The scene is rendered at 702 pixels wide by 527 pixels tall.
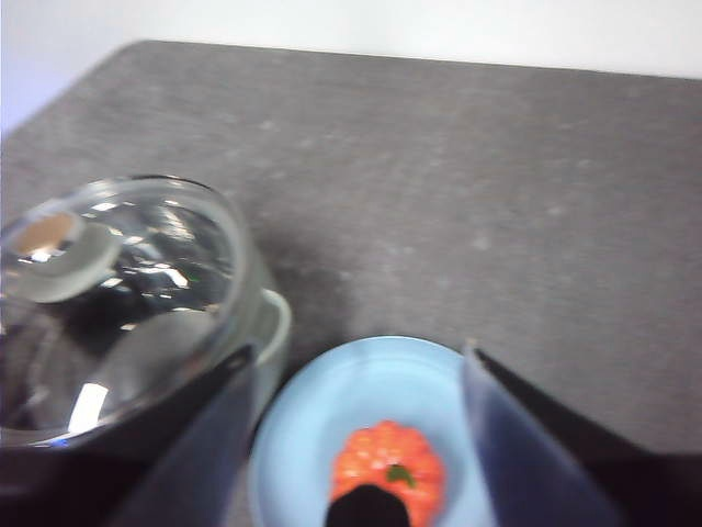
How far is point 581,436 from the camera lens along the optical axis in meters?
0.09

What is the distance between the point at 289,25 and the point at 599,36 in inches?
18.25

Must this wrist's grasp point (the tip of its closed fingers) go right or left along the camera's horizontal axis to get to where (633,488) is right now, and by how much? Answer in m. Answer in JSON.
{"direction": "right", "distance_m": 0.035}

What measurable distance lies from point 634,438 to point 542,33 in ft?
1.73

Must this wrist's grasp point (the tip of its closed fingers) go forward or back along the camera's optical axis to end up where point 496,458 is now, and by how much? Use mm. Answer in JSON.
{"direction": "back", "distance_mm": 30}

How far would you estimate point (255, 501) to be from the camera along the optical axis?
1.167 ft

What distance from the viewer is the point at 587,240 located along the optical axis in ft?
1.61

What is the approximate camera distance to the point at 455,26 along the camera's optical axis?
703mm

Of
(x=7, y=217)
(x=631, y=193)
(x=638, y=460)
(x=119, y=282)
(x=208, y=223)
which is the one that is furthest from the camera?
(x=7, y=217)

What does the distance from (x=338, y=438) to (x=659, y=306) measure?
11.80 inches

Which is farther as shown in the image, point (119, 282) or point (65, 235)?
point (119, 282)

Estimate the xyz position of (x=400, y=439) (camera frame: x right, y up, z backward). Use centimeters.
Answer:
(2.8, -12.1, -33.7)

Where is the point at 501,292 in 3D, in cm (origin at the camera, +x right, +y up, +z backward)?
(13.4, -2.9, -46.8)

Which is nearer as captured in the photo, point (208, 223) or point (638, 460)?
point (638, 460)

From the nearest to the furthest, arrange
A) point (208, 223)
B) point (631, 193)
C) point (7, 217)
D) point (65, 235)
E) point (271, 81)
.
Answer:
point (65, 235) → point (208, 223) → point (631, 193) → point (7, 217) → point (271, 81)

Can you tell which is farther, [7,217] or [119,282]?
[7,217]

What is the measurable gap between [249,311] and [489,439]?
259 millimetres

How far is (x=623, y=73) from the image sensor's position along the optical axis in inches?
25.85

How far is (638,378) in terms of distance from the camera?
398mm

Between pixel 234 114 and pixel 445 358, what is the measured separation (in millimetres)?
502

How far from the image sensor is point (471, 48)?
2.356 feet

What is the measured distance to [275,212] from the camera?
581mm

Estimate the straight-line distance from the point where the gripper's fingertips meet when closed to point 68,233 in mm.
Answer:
257

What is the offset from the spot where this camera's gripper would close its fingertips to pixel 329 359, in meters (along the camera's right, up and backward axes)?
(-0.026, -0.058, -0.289)

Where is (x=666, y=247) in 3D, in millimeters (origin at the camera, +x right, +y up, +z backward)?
(291, 14, -472)

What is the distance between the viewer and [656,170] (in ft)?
1.76

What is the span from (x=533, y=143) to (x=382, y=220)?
0.21m
